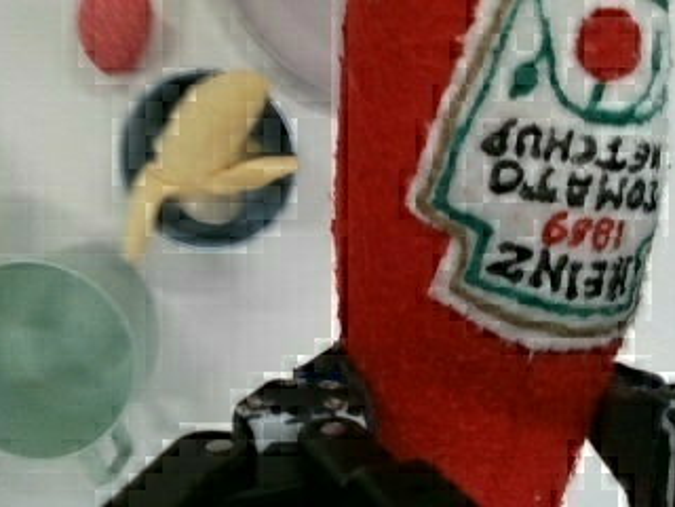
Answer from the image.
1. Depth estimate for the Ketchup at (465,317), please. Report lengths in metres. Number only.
0.118
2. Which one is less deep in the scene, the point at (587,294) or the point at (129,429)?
point at (587,294)
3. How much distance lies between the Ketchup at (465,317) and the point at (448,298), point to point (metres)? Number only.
0.005
